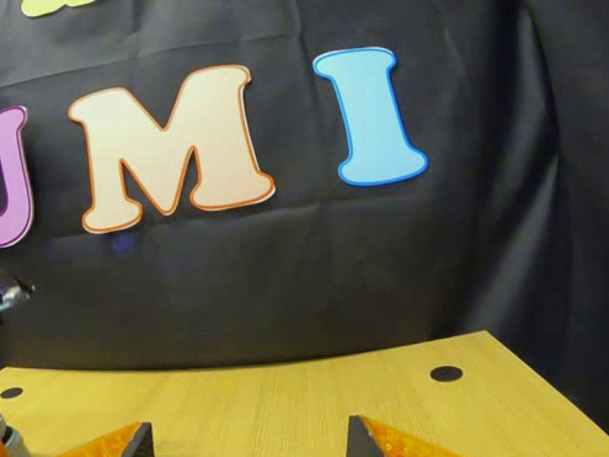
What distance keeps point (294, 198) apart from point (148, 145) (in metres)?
0.296

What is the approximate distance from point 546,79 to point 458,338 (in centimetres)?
67.8

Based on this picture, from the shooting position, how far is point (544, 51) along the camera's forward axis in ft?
2.302

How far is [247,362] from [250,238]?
0.926 feet

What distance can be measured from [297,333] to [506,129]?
640 millimetres

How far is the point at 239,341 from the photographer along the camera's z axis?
722 mm

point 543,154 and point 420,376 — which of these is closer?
point 420,376

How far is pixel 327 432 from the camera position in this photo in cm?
47.8

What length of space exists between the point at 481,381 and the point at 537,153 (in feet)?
1.750

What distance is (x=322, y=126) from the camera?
0.711 meters

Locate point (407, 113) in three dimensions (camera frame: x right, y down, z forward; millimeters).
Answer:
(204, -251, 716)

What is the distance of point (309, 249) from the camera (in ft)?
2.339

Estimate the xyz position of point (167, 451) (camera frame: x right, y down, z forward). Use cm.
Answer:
(-18.4, 35.7, 44.7)

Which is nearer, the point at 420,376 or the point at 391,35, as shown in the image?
the point at 420,376

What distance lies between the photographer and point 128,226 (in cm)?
67.8

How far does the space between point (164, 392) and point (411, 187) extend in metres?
0.631

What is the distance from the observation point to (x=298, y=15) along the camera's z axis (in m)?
0.714

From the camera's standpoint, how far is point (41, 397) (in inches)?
23.52

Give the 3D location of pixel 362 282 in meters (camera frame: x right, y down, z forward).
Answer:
(0.110, 0.113, 0.726)

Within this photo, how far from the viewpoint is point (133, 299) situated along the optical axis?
0.697 m
